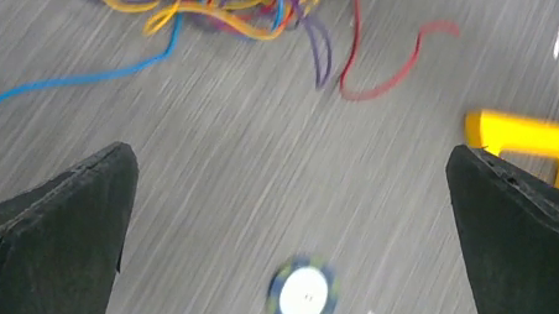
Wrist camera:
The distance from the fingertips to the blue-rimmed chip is 169 mm.
